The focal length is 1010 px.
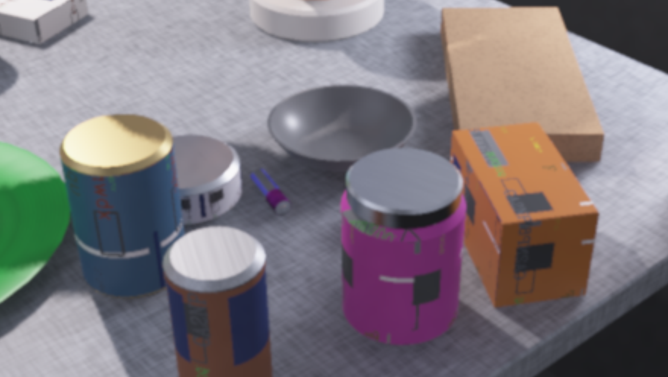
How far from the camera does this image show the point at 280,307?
69.5 centimetres

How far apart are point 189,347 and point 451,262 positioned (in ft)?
0.598

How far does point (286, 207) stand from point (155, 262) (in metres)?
0.127

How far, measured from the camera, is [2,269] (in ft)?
2.349

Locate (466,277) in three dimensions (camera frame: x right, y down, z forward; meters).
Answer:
(0.095, 0.064, 0.719)

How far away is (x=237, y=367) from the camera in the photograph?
1.782 feet

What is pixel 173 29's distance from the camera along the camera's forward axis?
3.476 feet

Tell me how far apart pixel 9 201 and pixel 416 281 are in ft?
1.144

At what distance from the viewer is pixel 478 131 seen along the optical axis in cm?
74.5

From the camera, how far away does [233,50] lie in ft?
3.339

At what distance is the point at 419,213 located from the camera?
600 millimetres

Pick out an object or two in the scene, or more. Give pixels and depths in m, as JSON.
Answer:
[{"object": "can", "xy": [122, 201], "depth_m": 0.655}, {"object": "box", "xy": [35, 11], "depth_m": 1.034}]

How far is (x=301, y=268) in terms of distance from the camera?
730mm

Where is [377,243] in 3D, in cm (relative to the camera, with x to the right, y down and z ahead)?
(2.6, 3.4, 61.3)
